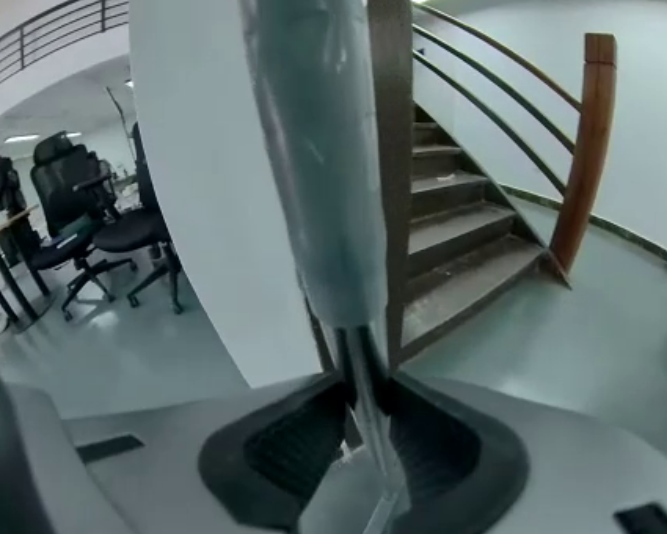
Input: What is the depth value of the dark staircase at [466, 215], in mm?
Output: 1042 mm
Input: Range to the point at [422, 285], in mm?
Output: 860 mm
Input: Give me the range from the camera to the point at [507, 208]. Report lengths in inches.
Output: 42.8 in
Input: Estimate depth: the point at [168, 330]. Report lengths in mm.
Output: 1018 mm
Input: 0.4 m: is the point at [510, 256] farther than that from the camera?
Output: yes
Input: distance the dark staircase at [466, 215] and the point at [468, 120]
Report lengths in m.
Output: 2.180 m
